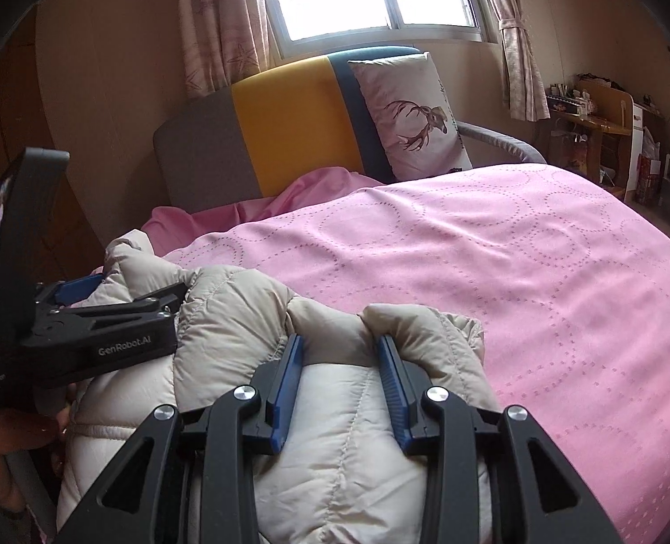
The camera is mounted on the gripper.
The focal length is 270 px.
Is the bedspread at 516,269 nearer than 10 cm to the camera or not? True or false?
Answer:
False
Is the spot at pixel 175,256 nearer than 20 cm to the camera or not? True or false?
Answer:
False
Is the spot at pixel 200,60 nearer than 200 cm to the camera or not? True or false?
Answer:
True
